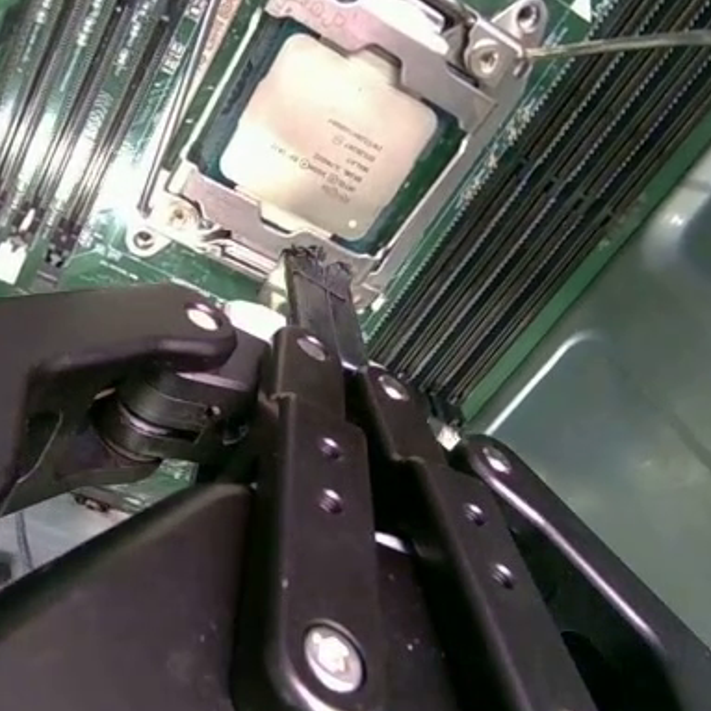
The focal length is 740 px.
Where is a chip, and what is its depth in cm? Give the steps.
Pixel: (329, 140)
Edges: (275, 222), (379, 55)
Size in pixels = √((379 − 275)² + (222 − 55)²) = 197 px
True size ≈ 4.7 cm
Depth = focal length × true size ÷ size in pixels = 740 × 4.7 ÷ 197 = 17.7 cm
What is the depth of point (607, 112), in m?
0.182
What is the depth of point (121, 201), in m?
0.191
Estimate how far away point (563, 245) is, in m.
0.202
